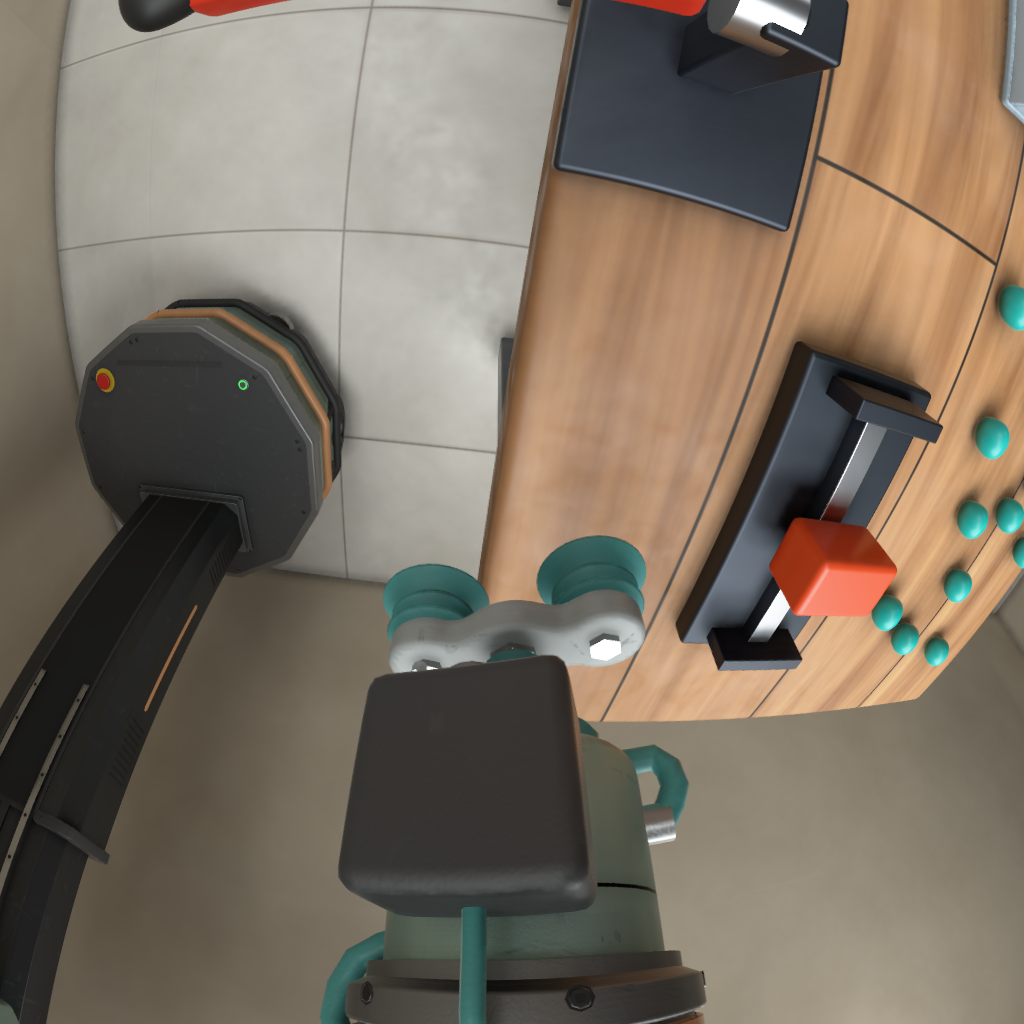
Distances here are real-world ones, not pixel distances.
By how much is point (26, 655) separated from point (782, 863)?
5.855ft

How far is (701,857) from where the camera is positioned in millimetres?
827

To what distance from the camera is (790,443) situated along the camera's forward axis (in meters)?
0.219

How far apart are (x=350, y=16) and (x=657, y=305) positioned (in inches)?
37.30

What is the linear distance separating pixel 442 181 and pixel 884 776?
1.709m

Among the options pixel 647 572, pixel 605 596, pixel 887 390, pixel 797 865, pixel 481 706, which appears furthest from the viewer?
pixel 797 865

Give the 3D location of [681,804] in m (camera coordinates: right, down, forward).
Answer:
(0.034, 0.059, 0.089)

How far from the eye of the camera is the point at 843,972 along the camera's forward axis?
0.578 meters

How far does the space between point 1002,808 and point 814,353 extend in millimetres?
1757

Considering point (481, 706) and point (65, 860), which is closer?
point (481, 706)

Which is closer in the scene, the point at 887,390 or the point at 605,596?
the point at 605,596

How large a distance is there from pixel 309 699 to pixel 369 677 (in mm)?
148

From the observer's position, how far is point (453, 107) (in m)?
0.708

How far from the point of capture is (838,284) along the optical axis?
189 millimetres

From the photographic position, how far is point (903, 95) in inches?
5.09

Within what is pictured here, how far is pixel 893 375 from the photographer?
205 mm

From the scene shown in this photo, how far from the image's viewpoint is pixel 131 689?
1.753 feet

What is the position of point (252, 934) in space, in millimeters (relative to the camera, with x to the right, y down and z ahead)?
(-440, 717, 586)

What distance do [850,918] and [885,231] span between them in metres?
1.241

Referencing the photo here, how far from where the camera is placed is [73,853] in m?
0.353

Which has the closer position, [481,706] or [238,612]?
[481,706]

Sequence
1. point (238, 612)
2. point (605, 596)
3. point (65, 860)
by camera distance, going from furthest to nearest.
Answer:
point (238, 612) → point (65, 860) → point (605, 596)

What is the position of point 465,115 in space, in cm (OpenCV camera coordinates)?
(-8.2, -69.8, 71.8)
